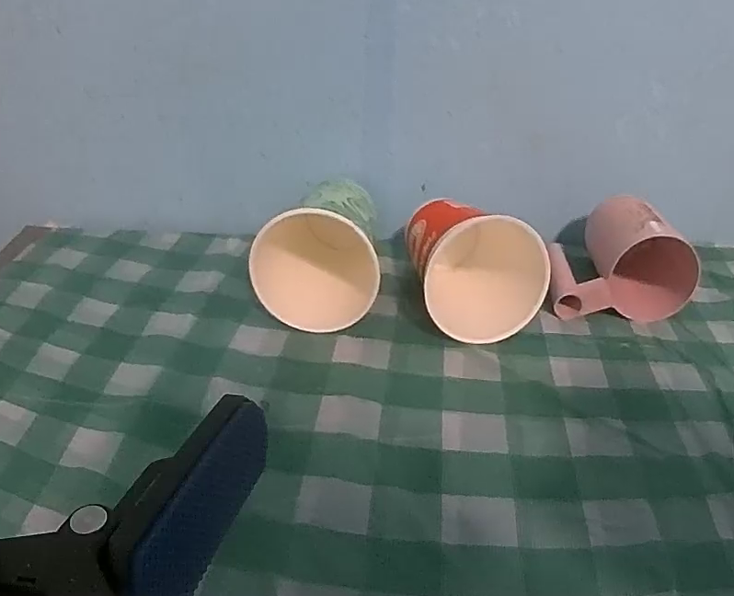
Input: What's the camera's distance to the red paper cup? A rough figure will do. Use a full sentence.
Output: The red paper cup has a depth from the camera of 40 centimeters.
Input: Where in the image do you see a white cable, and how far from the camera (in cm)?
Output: I can't spot any white cable.
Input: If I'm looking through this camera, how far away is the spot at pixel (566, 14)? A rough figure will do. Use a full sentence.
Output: The range from the camera to the spot at pixel (566, 14) is 40 centimeters.
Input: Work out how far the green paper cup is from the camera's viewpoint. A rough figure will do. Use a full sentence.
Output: The range from the camera to the green paper cup is 41 centimeters.
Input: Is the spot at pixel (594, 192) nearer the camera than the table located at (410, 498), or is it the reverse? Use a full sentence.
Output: Looking at the spot at pixel (594, 192) and the table located at (410, 498), what sits nearer the lens is the table located at (410, 498).
